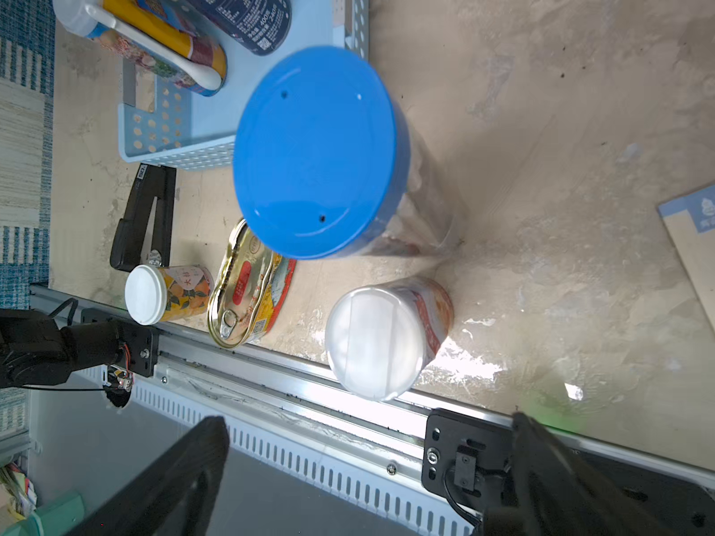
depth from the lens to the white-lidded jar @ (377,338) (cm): 18.2
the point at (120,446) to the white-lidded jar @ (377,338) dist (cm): 57.0
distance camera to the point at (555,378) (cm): 24.6
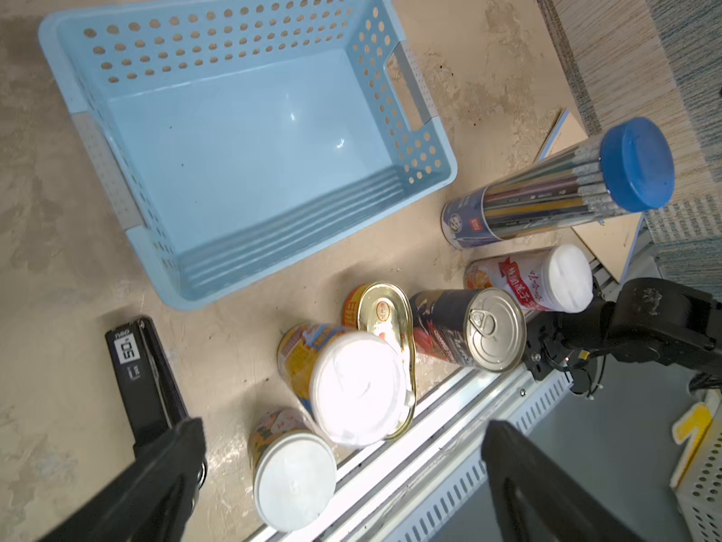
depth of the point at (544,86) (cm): 52.7
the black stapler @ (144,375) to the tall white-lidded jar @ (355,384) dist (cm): 16.7
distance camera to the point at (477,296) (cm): 28.9
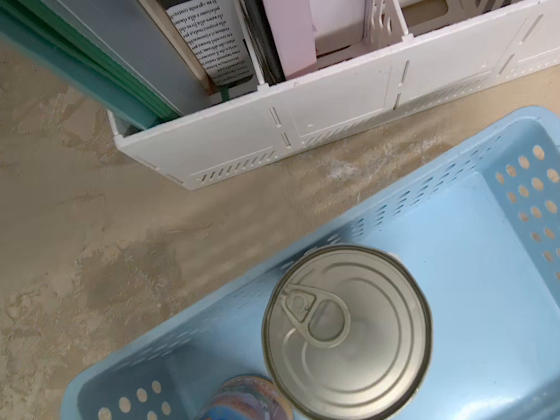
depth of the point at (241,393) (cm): 21.5
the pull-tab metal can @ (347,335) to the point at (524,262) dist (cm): 17.2
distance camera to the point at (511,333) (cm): 22.4
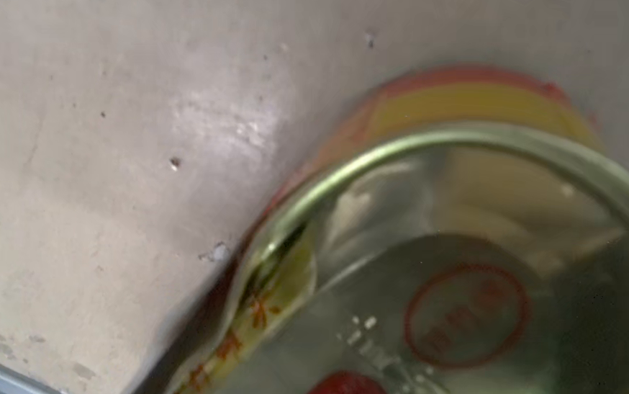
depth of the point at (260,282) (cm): 8.1
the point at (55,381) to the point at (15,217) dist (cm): 6.4
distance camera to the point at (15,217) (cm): 14.6
